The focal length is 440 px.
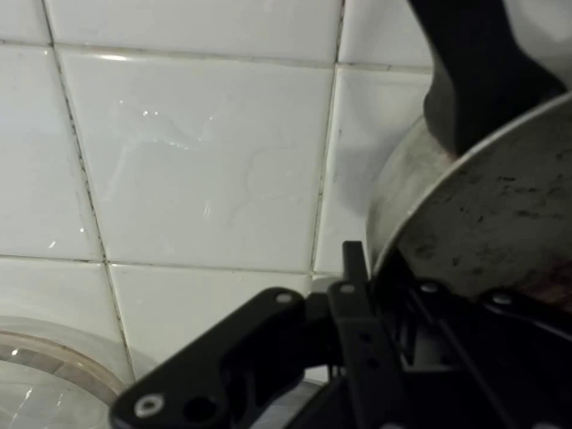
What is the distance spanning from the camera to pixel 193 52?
17.4cm

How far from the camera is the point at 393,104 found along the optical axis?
18.5cm

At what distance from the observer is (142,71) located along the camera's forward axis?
0.586 ft

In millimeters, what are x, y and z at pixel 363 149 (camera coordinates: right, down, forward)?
(35, -30, 198)

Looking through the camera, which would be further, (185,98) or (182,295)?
(182,295)

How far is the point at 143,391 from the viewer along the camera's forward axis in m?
0.088

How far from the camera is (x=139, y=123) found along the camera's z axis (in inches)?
7.54

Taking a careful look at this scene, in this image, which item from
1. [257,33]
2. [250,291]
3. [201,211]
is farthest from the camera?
[250,291]

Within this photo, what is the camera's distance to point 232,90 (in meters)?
0.183

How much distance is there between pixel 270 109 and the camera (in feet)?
0.614

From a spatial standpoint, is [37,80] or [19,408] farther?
[19,408]

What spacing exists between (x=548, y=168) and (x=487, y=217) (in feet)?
0.101

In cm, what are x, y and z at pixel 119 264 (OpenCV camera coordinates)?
(-9.1, 2.7, 24.1)

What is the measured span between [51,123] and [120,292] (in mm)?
105

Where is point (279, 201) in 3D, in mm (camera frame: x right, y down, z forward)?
(-3, -6, 215)

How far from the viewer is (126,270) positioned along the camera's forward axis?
243mm

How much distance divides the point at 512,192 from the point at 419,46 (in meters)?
0.073

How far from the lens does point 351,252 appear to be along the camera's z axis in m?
0.154

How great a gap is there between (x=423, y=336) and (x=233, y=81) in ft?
0.403

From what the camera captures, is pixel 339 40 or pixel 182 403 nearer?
pixel 182 403

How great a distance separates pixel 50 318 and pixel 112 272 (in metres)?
0.061

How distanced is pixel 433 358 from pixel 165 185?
0.148m

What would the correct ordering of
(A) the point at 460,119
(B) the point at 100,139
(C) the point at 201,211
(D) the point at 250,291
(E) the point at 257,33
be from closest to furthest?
(A) the point at 460,119, (E) the point at 257,33, (B) the point at 100,139, (C) the point at 201,211, (D) the point at 250,291
